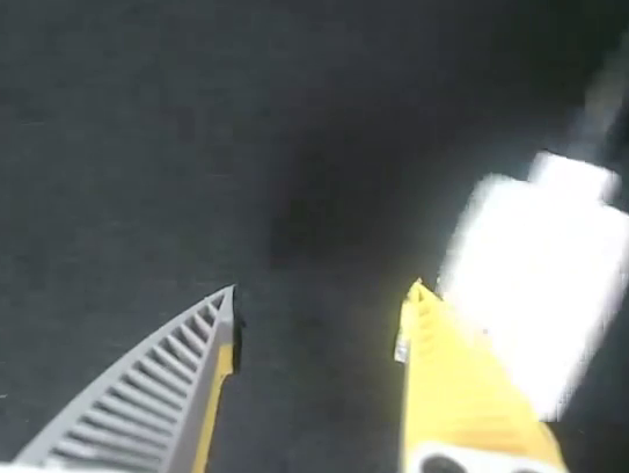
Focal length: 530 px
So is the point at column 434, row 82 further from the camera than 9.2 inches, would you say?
Nope.
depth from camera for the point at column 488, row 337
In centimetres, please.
The depth of the point at column 488, row 337 is 10.9 centimetres.
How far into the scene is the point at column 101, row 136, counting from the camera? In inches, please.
The range from the camera to the point at column 101, row 136 is 5.3 inches.
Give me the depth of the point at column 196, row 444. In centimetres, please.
The point at column 196, row 444 has a depth from the camera of 9.2 centimetres.
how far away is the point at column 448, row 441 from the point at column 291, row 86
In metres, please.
Going straight from the point at column 291, row 86 to the point at column 448, row 441 covers 0.085 metres.
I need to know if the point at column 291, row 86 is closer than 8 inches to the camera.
Yep.
